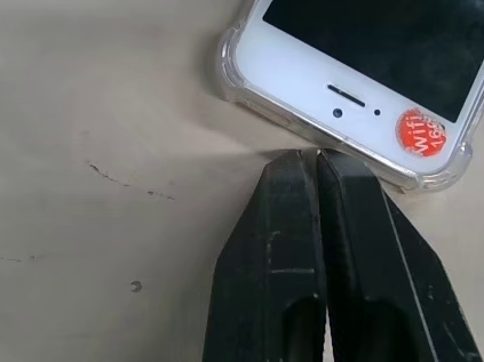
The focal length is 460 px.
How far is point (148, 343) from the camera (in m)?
0.09
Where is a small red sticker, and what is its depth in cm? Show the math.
Pixel: (421, 131)
Opposite edges: (400, 121), (440, 150)
Apparent span = sqrt((440 - 400)^2 + (150 - 121)^2) = 49 px
Actual span: about 1.1 cm
Depth = focal length * actual span / apparent span = 460 * 1.1 / 49 = 10.3 cm
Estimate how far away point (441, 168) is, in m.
0.10
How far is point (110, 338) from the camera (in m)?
0.09
